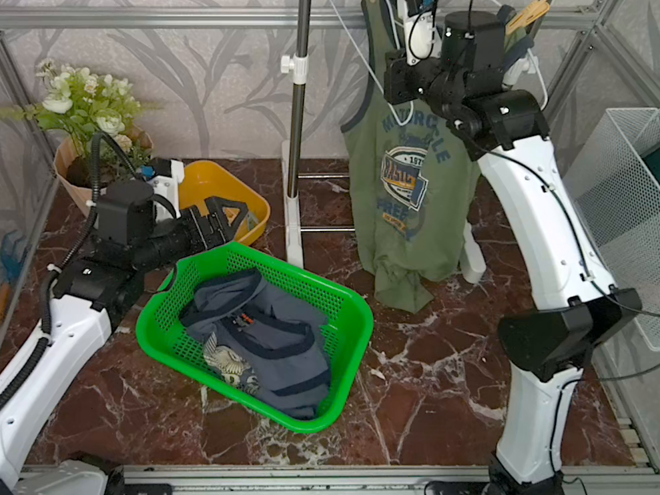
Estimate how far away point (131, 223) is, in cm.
56.6
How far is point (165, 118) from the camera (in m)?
1.169
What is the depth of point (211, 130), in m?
1.205
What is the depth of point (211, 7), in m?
0.968
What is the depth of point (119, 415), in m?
0.846
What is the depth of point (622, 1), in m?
0.918
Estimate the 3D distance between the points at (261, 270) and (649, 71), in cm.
77.4
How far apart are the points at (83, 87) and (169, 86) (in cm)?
24.8
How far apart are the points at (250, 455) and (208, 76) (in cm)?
76.1
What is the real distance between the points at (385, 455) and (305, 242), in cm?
43.1
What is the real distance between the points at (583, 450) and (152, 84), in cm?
107.3
